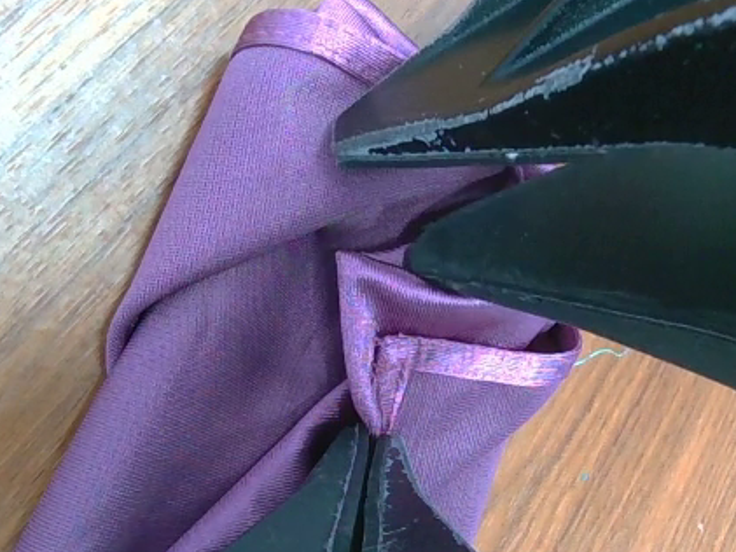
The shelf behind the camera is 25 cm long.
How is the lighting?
Bright, with glare at upper left
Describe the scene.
A piece of purple fabric with shiny stitched edges lies folded on a wood-grain surface. Dark, worn gripper fingers reach in from the right and from the bottom, with the bottom pair closed on a corner of the cloth. A loose light-coloured thread sticks out near the right edge of the fabric.
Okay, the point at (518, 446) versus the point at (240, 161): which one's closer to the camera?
point at (240, 161)
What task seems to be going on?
Handling or unfolding a cloth
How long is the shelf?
25 cm
